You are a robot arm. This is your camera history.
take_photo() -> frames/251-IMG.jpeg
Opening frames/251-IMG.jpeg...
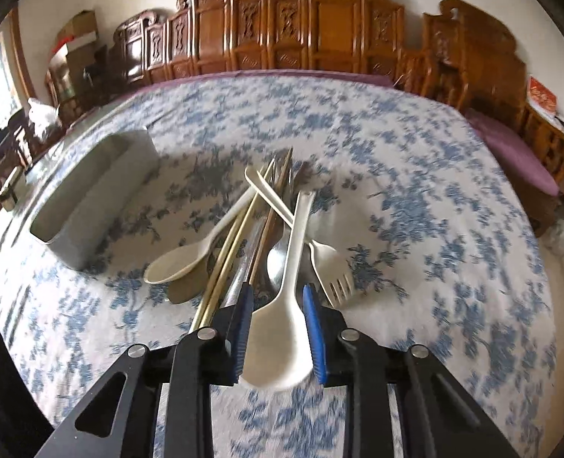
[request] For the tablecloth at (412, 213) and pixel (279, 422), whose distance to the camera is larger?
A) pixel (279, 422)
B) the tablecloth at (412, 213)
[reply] B) the tablecloth at (412, 213)
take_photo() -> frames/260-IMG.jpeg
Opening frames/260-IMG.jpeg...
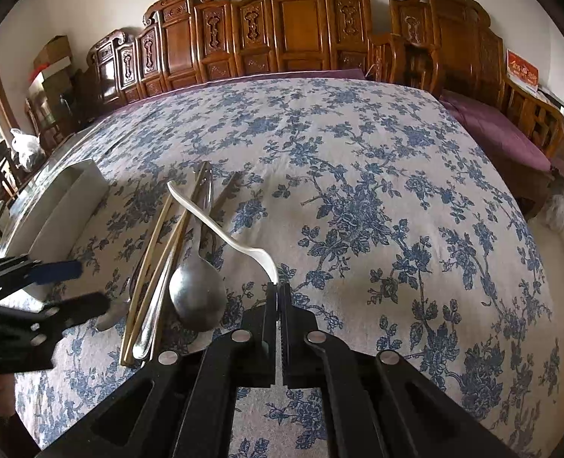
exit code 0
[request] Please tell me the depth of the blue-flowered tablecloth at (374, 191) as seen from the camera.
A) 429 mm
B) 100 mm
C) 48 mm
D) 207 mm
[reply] D) 207 mm
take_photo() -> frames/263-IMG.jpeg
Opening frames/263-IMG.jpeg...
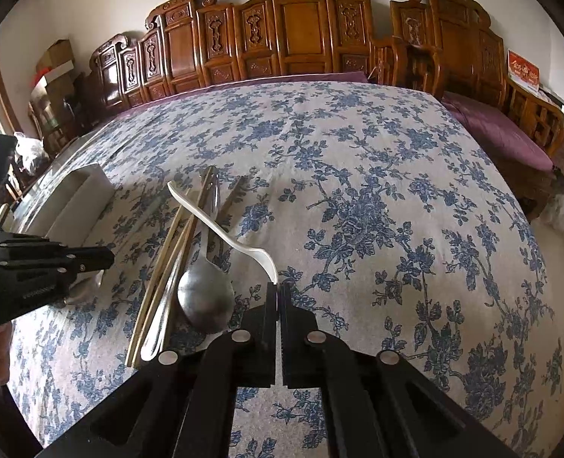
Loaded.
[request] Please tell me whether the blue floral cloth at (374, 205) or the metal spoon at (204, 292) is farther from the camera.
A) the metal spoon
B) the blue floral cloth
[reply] B) the blue floral cloth
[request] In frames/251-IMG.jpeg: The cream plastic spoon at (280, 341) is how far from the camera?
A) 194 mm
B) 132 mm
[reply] B) 132 mm
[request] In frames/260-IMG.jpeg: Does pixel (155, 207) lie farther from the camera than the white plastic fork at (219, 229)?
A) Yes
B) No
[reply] A) Yes
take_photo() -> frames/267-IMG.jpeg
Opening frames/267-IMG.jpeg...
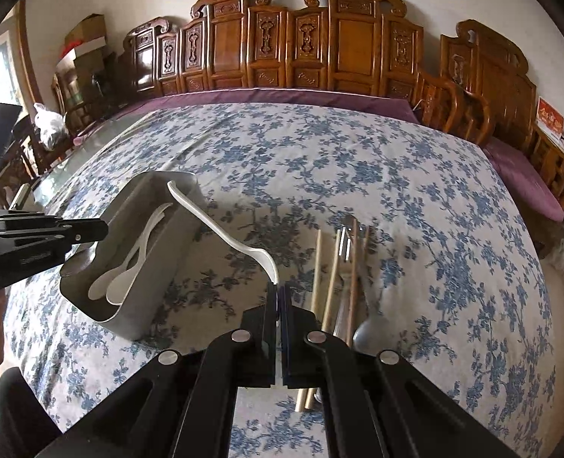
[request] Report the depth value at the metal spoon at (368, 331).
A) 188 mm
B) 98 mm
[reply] A) 188 mm
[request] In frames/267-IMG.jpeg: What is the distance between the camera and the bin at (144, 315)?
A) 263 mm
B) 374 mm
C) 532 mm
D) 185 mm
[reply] D) 185 mm
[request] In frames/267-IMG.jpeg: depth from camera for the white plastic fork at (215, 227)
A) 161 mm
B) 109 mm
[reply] A) 161 mm
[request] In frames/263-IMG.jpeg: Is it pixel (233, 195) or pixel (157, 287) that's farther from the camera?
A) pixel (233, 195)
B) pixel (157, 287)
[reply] A) pixel (233, 195)
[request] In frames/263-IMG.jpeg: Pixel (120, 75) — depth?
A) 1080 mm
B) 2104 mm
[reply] A) 1080 mm
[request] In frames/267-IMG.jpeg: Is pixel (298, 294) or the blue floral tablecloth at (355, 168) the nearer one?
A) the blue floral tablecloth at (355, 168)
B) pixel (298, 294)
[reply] B) pixel (298, 294)
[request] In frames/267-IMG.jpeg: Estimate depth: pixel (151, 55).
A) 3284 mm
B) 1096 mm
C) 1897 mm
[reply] B) 1096 mm
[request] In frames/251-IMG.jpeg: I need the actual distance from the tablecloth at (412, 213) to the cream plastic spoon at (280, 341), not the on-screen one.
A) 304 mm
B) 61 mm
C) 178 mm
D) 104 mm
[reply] C) 178 mm
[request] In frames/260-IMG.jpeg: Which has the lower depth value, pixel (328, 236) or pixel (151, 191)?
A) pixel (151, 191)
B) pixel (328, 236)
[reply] B) pixel (328, 236)
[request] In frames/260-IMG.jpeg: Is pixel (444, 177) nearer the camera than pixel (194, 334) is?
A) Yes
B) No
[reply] B) No
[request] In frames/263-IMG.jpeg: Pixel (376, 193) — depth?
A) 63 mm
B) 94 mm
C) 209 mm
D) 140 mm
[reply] C) 209 mm
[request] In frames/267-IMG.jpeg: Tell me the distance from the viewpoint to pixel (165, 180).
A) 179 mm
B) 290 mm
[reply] B) 290 mm
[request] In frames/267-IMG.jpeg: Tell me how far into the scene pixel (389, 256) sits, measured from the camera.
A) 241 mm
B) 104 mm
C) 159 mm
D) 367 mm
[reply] A) 241 mm
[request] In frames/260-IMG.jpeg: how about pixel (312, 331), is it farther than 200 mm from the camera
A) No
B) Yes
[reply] A) No
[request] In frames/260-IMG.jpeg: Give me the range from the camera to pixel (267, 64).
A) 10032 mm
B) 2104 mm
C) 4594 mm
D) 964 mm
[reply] D) 964 mm
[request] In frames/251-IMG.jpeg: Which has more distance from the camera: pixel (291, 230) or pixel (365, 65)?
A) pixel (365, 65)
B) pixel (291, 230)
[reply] A) pixel (365, 65)
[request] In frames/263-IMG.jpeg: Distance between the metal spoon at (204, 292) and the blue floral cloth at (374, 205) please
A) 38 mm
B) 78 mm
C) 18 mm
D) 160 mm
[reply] D) 160 mm
